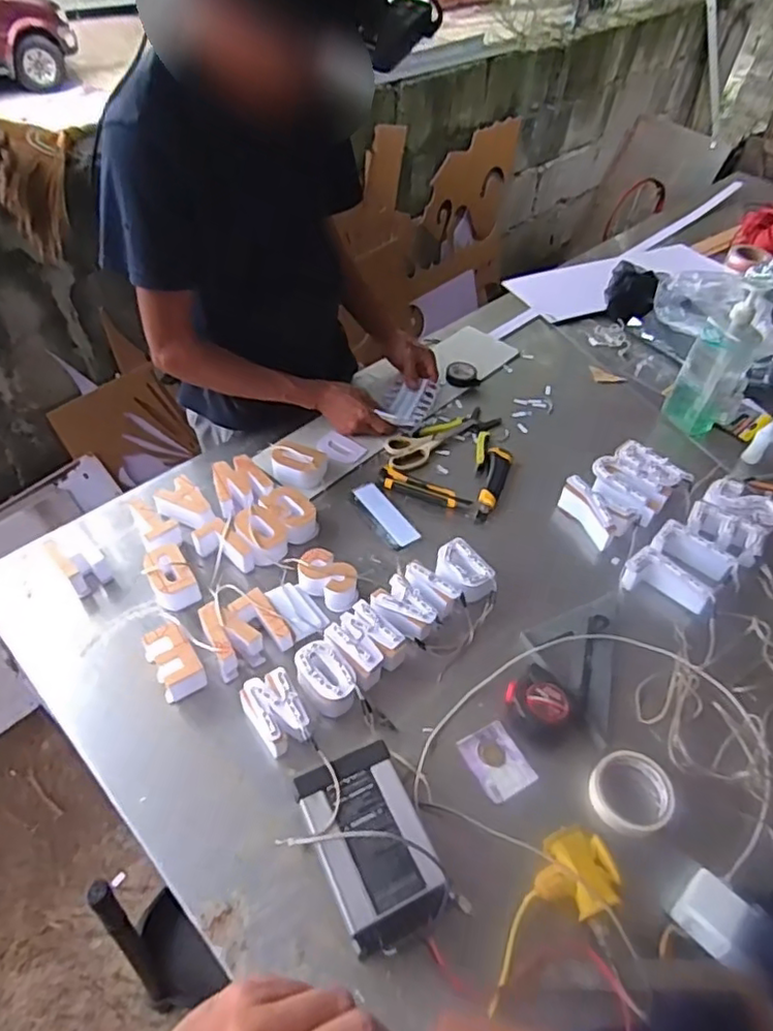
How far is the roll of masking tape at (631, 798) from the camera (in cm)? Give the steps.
Edges: (588, 792), (674, 792)
True size ≈ 10.0 cm
Apparent size = 674 − 588 = 86 px
Focal length ≈ 650 px
Depth = focal length × true size / apparent size = 650 × 10.0 / 86 = 75.6 cm
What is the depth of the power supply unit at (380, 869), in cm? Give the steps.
Edges: (337, 759), (407, 936)
True size ≈ 20.2 cm
Apparent size = √((407 − 337)² + (936 − 759)²) = 190 px
Depth = focal length × true size / apparent size = 650 × 20.2 / 190 = 69.1 cm
